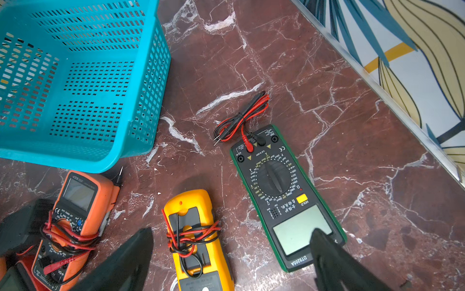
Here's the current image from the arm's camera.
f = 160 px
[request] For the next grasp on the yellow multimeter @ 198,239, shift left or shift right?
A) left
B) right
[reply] A
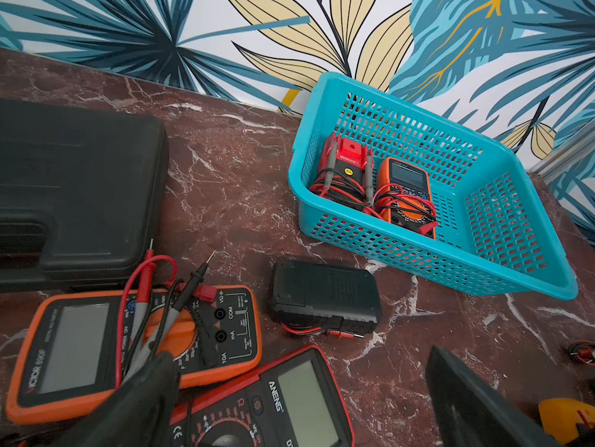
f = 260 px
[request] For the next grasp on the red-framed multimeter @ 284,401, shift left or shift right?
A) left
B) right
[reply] A
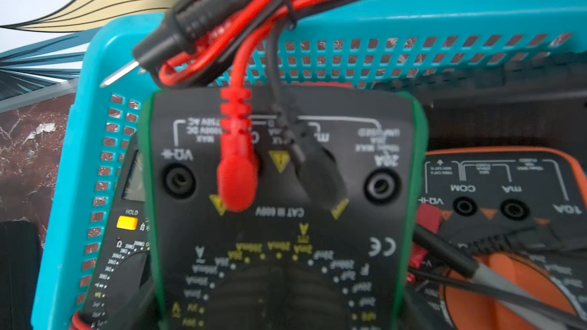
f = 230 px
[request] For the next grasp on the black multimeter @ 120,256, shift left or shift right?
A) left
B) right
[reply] A
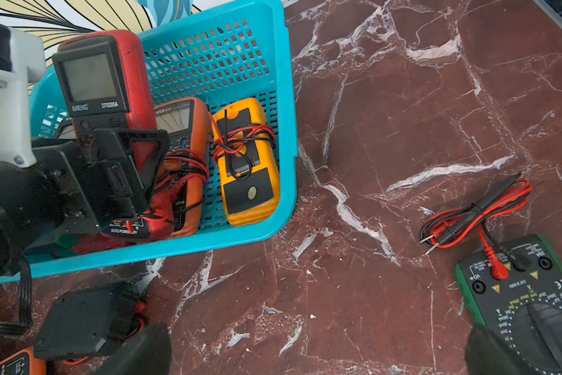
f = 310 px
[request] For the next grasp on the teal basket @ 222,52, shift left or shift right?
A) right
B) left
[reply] B
